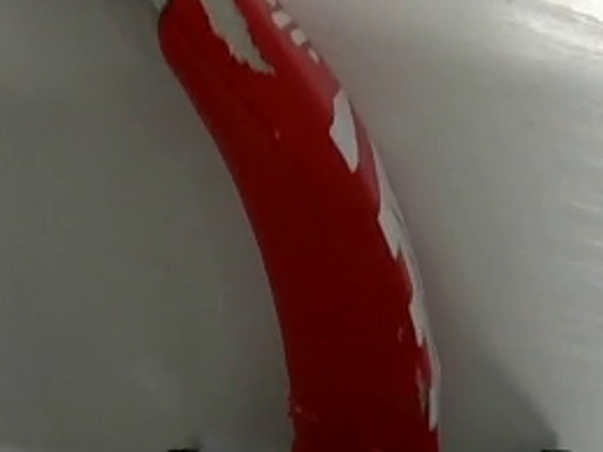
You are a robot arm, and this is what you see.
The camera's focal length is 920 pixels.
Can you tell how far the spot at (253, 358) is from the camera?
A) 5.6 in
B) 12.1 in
A
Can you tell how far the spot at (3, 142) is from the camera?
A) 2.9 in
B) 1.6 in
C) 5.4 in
C
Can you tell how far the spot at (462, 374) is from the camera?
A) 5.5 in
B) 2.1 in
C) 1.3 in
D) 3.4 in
A
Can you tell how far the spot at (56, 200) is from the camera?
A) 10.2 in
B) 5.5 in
B
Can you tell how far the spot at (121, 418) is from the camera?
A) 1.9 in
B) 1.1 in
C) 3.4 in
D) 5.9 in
D
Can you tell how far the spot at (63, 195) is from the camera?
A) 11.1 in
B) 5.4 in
B
